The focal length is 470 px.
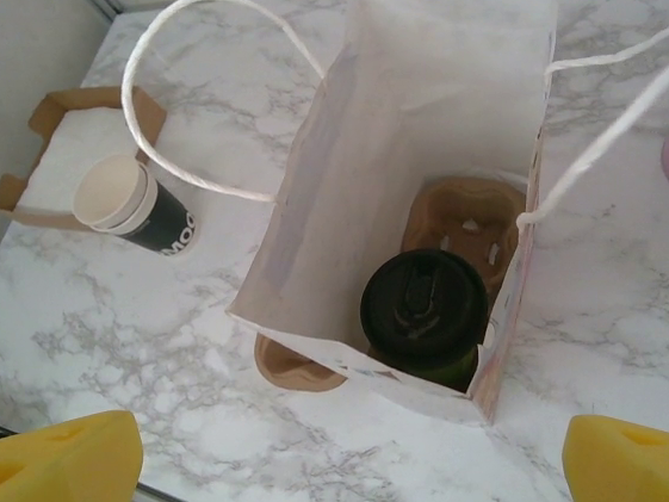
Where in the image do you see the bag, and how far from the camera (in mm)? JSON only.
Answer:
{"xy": [361, 144], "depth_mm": 331}

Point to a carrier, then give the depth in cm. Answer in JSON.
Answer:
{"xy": [474, 216], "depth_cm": 45.9}

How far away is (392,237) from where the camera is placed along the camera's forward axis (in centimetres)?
42.4

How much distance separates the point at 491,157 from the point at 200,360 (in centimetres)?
37.2

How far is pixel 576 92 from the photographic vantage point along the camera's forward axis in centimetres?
48.8

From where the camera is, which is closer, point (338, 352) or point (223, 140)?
point (338, 352)

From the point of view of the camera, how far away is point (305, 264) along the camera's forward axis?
281 mm

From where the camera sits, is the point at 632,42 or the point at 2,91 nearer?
the point at 632,42

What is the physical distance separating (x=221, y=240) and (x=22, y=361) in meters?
0.32

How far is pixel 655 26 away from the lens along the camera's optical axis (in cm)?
48.5

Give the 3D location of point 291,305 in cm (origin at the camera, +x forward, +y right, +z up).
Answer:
(27.0, -2.5, -3.1)

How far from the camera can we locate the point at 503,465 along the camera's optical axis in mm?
382

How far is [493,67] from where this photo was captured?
0.30 metres

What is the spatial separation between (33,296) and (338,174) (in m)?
0.57

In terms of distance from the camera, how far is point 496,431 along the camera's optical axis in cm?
39.3

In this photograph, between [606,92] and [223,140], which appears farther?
[223,140]

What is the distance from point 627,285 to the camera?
15.71 inches

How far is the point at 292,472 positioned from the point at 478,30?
0.40 meters

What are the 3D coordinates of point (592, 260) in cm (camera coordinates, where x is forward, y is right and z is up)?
(41.8, 23.5, -0.9)
